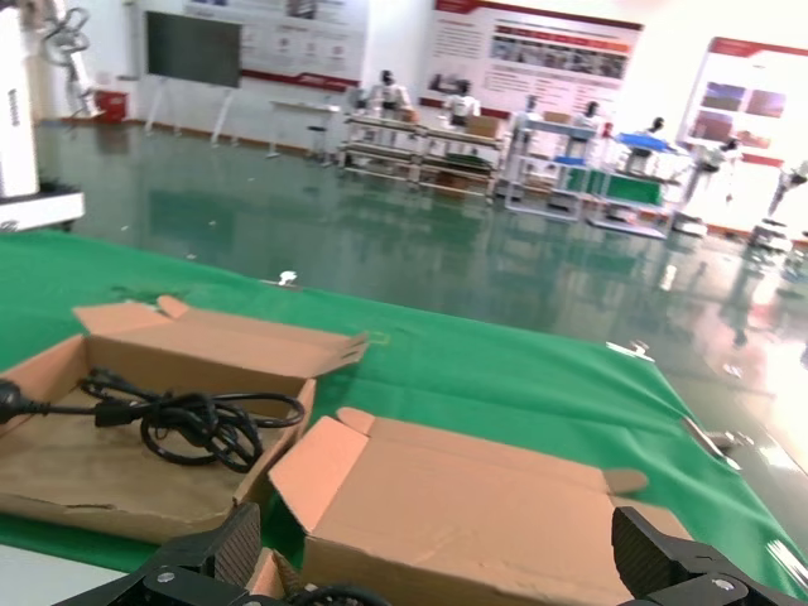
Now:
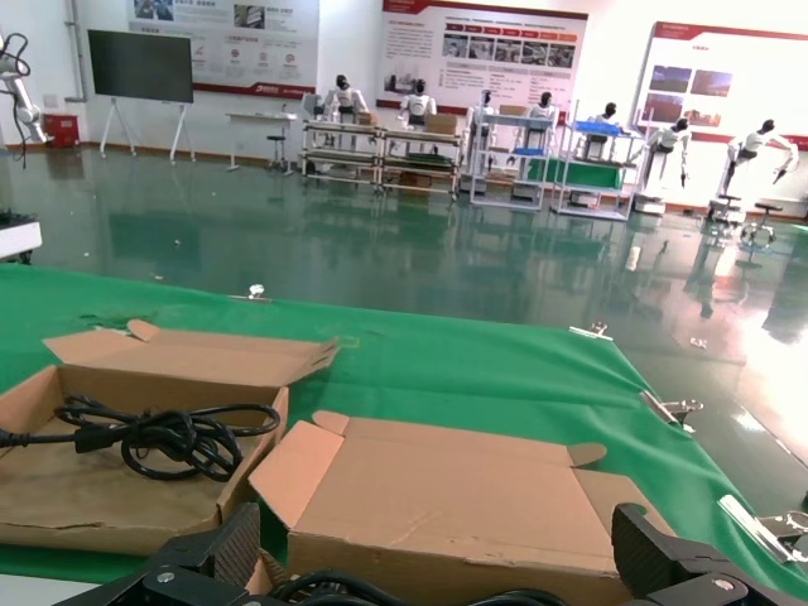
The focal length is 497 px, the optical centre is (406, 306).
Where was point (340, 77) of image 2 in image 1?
[385, 73]
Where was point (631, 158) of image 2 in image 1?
[675, 175]
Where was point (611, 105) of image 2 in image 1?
[659, 119]
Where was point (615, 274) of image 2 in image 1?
[648, 292]
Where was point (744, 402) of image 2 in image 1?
[778, 437]
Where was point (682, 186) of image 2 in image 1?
[726, 207]
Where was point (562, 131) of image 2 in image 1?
[605, 143]
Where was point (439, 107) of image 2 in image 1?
[483, 110]
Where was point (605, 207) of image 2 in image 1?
[643, 223]
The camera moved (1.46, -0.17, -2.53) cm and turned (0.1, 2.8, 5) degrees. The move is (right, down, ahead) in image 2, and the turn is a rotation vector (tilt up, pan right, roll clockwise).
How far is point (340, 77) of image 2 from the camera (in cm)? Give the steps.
In image 1: (385, 73)
Lens distortion: small
With the camera's turn undone = (385, 73) rotated by (-0.1, -2.8, -5) degrees = (340, 77)
Parallax in x = 340 − 340 = 0 px, too small to triangulate
Depth ≈ 559.7 cm
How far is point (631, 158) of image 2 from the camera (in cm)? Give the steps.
In image 1: (675, 175)
Lens distortion: small
With the camera's turn undone = (675, 175) rotated by (-0.1, -2.8, -5) degrees = (632, 158)
Parallax in x = 632 − 631 = 1 px, too small to triangulate
Depth ≈ 547.9 cm
